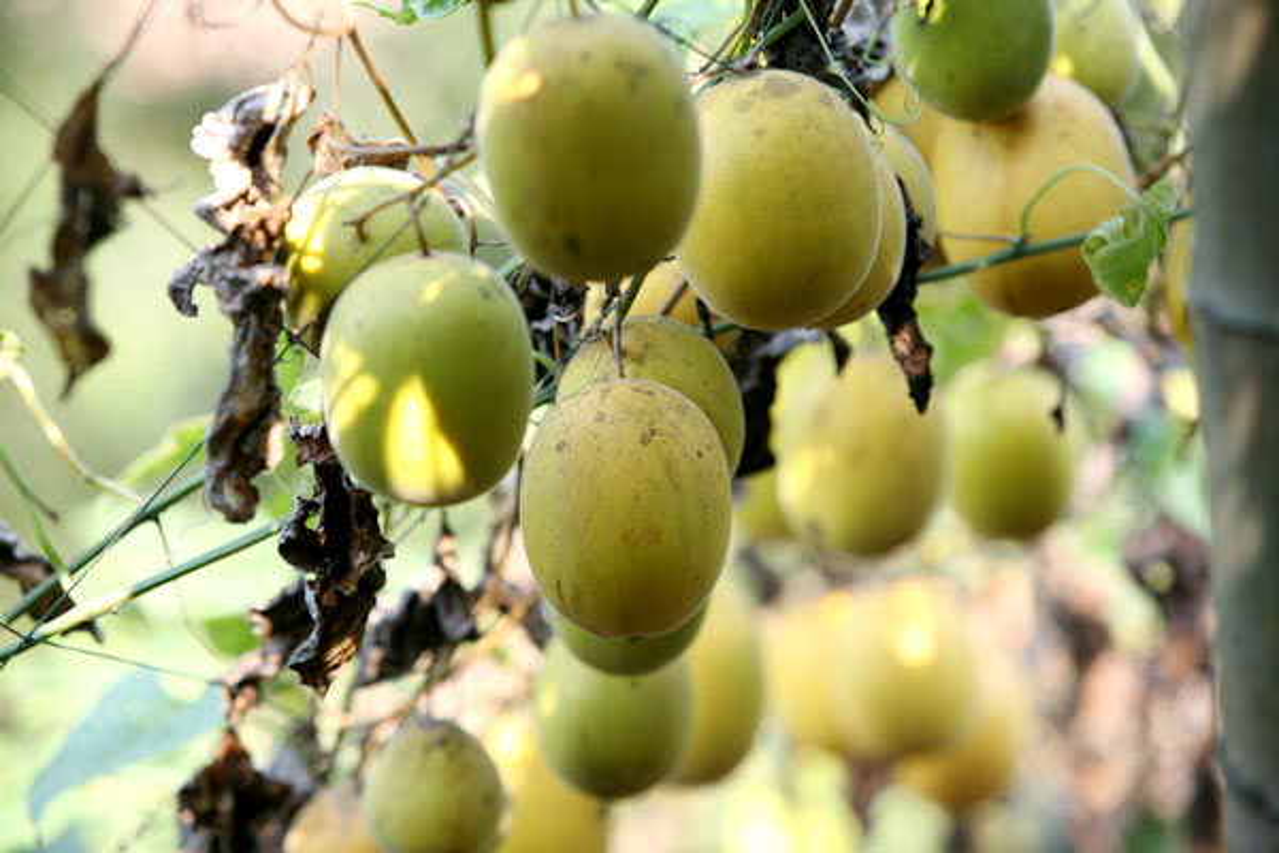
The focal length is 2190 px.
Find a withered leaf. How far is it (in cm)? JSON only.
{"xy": [246, 278], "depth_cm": 57.8}
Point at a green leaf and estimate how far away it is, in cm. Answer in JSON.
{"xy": [122, 734], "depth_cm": 83.4}
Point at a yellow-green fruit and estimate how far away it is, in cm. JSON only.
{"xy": [589, 146], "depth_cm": 50.6}
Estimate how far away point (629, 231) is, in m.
0.51
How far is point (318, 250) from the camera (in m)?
0.59
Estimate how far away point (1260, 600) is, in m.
0.50
